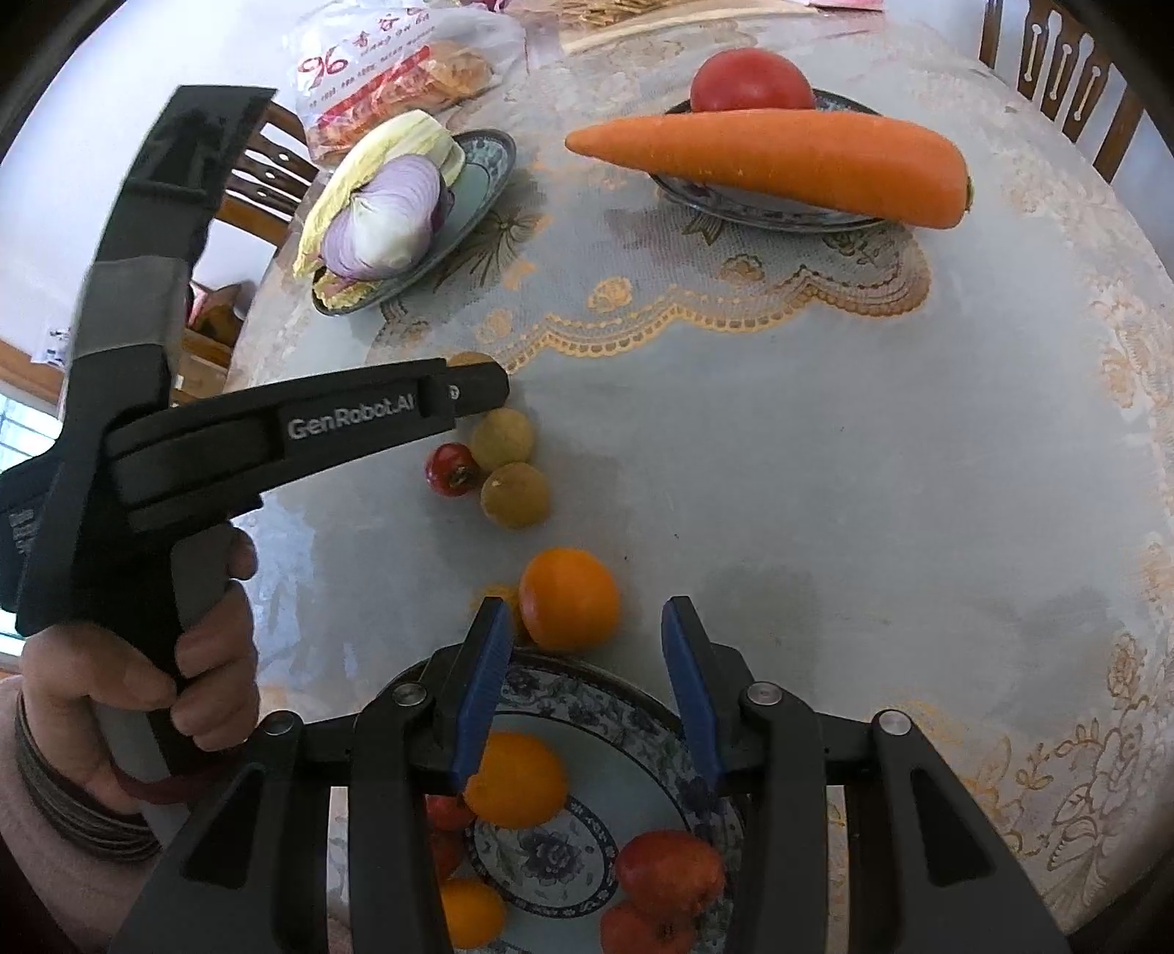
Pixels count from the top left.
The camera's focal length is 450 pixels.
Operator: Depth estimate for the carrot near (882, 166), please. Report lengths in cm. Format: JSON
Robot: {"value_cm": 10.1}
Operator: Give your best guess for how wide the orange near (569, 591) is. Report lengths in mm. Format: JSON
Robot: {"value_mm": 31}
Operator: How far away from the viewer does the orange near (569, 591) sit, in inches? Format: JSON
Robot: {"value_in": 5.2}
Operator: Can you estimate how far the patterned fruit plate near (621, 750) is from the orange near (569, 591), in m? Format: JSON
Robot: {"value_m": 0.058}
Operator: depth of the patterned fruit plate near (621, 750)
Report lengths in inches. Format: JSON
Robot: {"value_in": 5.2}
